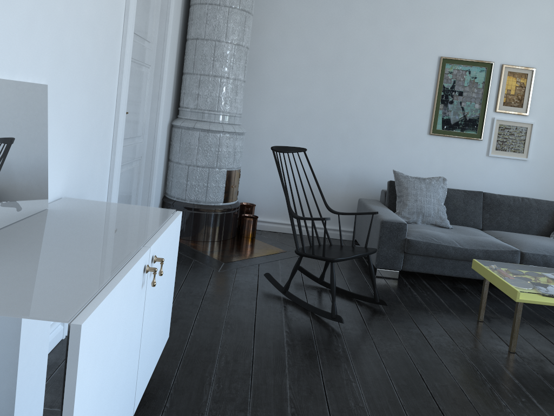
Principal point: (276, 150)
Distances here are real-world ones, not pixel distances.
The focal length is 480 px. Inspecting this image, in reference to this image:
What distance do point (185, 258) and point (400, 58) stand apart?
2.93 meters

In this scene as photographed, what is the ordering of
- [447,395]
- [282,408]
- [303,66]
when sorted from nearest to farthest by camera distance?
[282,408] → [447,395] → [303,66]

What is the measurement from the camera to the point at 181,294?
309 centimetres

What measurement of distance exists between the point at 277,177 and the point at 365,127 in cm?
106

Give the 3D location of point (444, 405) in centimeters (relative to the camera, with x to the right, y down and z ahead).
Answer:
(77, 117, 219)

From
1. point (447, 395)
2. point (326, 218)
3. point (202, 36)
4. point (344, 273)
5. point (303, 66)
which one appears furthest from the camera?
point (303, 66)

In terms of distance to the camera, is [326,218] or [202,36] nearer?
[326,218]

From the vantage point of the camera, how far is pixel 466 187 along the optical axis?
16.6 feet

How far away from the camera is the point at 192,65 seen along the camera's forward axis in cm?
435

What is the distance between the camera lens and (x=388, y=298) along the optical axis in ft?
11.4

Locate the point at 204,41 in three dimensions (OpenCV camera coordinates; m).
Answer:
(-0.66, -0.98, 4.29)

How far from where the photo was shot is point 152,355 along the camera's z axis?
1.90m

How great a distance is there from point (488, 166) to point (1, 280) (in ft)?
23.9

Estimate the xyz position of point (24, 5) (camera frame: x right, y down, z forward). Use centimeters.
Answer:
(-90, -52, 170)

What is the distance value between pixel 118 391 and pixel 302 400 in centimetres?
97

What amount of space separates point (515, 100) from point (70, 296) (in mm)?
7103

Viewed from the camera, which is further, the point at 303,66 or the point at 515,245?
the point at 303,66

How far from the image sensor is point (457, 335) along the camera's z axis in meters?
2.98

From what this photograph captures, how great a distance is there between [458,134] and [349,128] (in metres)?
1.15

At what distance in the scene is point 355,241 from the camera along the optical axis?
16.2 feet

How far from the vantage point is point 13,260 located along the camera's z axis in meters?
7.80

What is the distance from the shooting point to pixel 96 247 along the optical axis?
8.43 metres

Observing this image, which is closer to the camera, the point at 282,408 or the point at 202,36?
the point at 282,408
